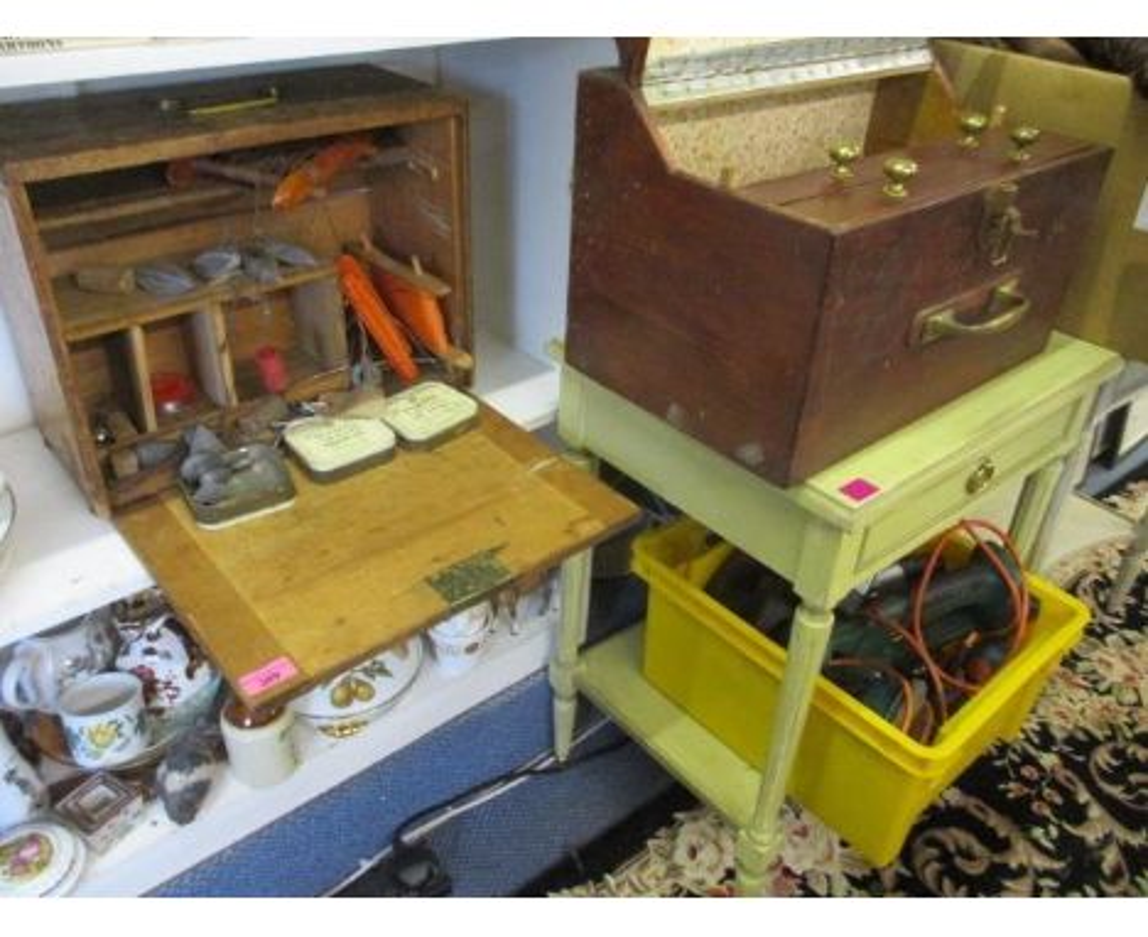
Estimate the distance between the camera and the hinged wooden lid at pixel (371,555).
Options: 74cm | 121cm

121cm

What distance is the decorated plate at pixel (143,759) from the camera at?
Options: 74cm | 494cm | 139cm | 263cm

139cm

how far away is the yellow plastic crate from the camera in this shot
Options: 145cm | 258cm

145cm

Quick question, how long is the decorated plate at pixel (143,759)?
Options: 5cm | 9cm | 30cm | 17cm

17cm

